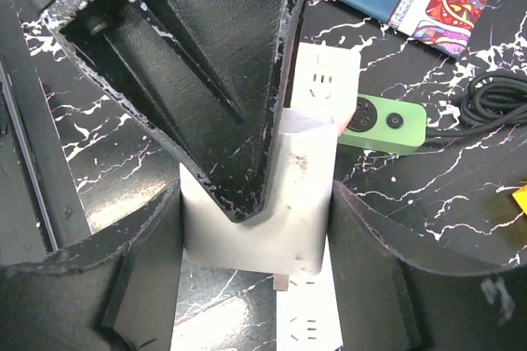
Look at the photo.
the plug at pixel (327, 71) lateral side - right
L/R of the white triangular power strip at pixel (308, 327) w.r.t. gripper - right
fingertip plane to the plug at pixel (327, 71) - 15.6 cm
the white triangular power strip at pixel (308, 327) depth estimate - 29.3 cm
